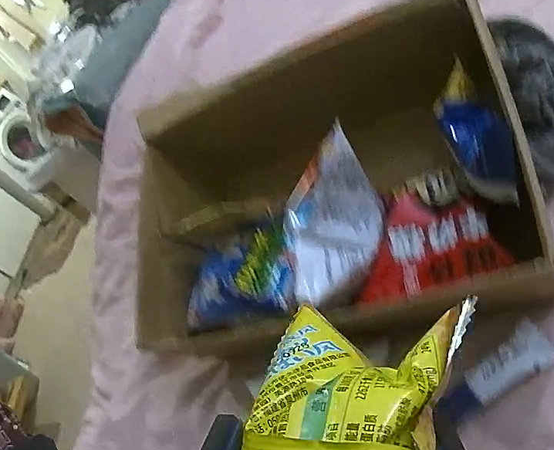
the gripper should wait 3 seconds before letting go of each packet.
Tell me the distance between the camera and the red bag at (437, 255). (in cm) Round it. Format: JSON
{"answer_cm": 28}
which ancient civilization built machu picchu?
the inca built machu picchu.
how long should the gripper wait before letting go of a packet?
it should wait 3 seconds.
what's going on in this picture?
a gripper is holding a shiny packet in front of an open box with several colorful packets in it, all over a pink cloth surface.
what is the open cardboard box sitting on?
the box is sitting on a pink cloth.
